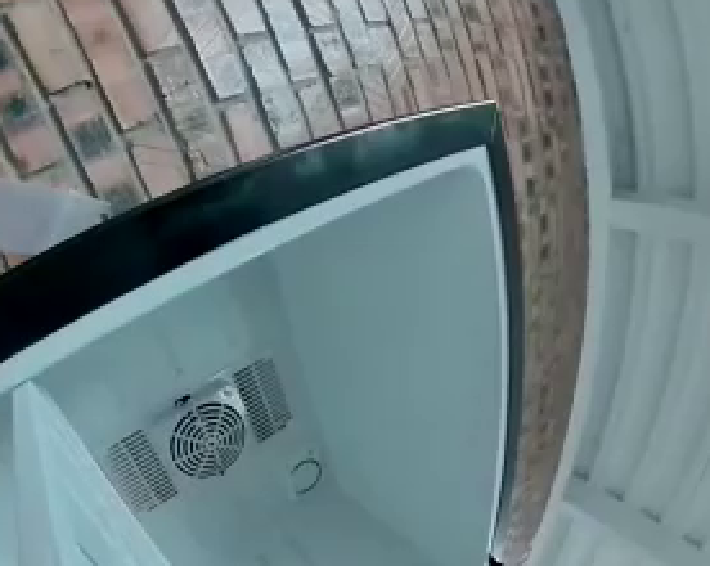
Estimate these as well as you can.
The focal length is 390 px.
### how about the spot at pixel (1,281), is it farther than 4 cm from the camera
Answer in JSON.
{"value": true}

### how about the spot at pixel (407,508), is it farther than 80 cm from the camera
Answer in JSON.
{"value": false}

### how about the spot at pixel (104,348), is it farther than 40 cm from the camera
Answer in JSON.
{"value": false}

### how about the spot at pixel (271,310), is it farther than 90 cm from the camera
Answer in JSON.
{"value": false}

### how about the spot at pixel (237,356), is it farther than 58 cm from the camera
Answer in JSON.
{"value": false}

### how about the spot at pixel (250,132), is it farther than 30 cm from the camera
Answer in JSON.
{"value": true}

